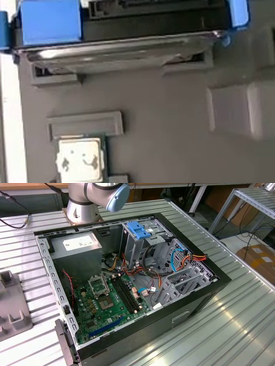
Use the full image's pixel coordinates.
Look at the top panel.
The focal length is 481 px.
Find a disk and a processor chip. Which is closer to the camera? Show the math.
Disk: at (120, 35), depth: about 21.7 cm
Processor chip: at (81, 161), depth: about 34.9 cm
Depths: 21.7 < 34.9
Answer: disk
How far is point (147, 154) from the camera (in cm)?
36.0
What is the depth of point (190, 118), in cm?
36.1
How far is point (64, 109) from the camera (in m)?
0.361
